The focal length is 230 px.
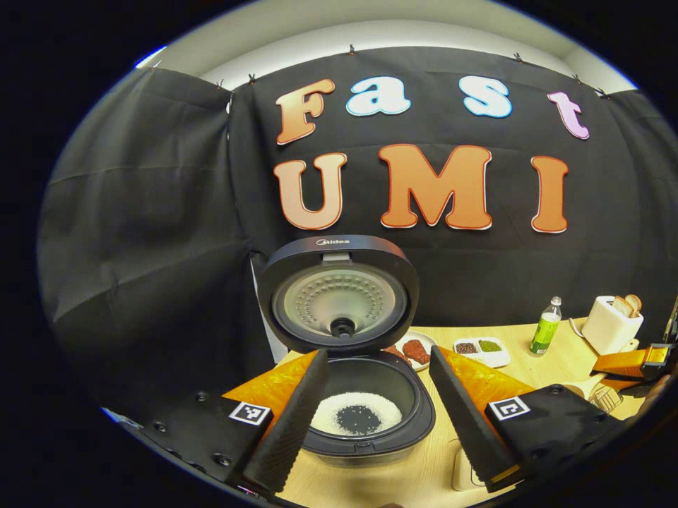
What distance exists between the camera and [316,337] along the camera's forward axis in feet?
1.202

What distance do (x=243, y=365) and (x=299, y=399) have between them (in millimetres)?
1090

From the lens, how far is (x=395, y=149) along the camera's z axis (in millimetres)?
630

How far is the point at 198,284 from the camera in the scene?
72.9 cm

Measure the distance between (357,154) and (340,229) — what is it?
30.5 centimetres

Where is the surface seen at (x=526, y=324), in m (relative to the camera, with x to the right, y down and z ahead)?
(0.633, 0.276, 0.538)

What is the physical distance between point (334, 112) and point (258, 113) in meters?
0.436

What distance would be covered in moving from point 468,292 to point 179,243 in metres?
1.021

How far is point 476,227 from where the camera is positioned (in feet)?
1.884

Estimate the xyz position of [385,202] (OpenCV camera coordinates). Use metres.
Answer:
(0.145, -0.188, 0.695)

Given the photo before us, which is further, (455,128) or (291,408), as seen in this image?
(455,128)

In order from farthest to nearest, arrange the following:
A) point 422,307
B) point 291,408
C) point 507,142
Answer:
point 422,307 → point 507,142 → point 291,408

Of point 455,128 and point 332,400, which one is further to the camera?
point 455,128

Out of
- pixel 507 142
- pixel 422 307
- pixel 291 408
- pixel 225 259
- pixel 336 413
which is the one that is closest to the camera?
pixel 291 408

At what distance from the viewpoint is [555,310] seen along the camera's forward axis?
13.52 inches

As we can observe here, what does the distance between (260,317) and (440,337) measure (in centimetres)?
89.3

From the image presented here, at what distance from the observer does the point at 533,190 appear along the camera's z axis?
18.56 inches

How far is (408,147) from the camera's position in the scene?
23.95 inches

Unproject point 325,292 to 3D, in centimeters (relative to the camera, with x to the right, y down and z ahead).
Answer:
(-2.0, 6.1, 31.3)

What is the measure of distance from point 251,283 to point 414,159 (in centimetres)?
93.3

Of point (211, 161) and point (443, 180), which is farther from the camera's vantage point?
point (211, 161)

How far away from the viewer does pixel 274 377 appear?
10.5 centimetres

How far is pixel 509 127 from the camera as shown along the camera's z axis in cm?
44.6
